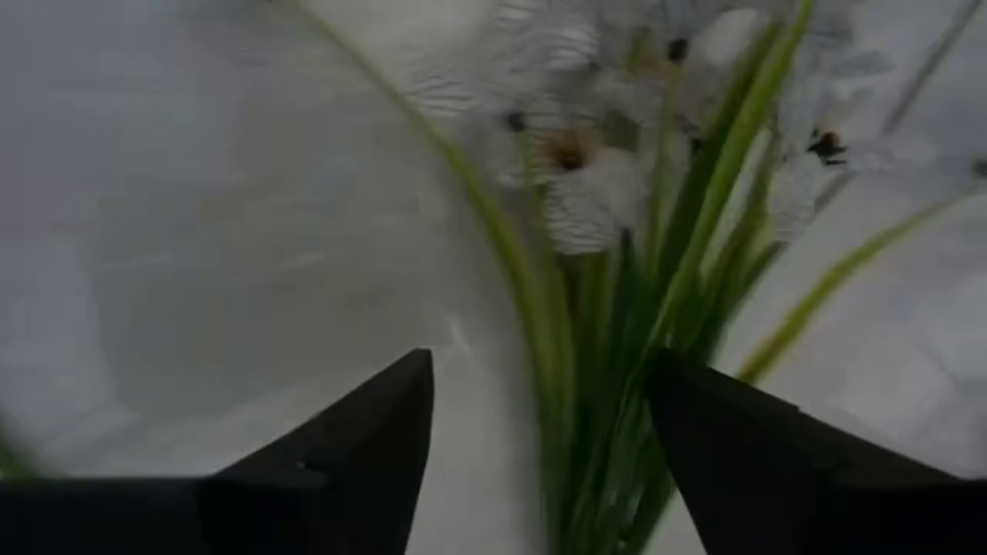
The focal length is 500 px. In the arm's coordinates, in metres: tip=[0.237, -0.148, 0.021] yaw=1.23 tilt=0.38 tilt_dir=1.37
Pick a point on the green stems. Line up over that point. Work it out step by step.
Green stems: pixel (617, 355)
Spot straight below the gripper: (497, 325)
Offset right in the picture: about 0.025 m
Offset up in the picture: about -0.004 m
Picture right, in the arm's axes = (cos(yaw), sin(yaw)) = (cos(1.23), sin(1.23)) = (0.334, 0.942)
Picture up, in the arm's axes = (-sin(yaw), cos(yaw)) = (-0.942, 0.334)
Move = offset right * picture right + offset up * picture up = 0.025 * (0.334, 0.942) + (-0.004) * (-0.942, 0.334) = (0.012, 0.022) m
Goal = tip + move = (0.237, -0.148) + (0.012, 0.022) = (0.249, -0.126) m
Length of the move = sqrt(0.012^2 + 0.022^2) = 0.025 m
Lined up already (within 0.02 m)? 0.025 >= 0.02, so no
